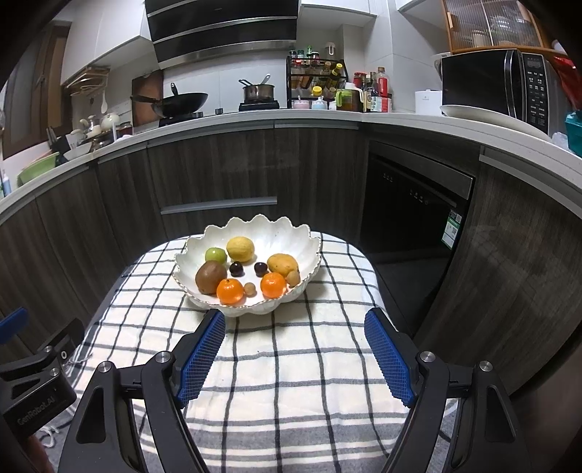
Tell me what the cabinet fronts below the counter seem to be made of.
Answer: Dark wood or wood-effect panels
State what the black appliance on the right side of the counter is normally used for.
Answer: It is a microwave, normally used for heating or cooking food quickly.
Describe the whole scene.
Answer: A kitchen with a curved counter and dark lower cabinets surrounds a table covered with a white cloth crossed by dark lines. A white wavy-edged bowl of assorted fruit sits on the table, while pans, bottles and a microwave are on the counter behind it. Black and blue gripper parts reach in from the bottom and left edges of the view.
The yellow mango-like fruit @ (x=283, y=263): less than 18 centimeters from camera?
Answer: no
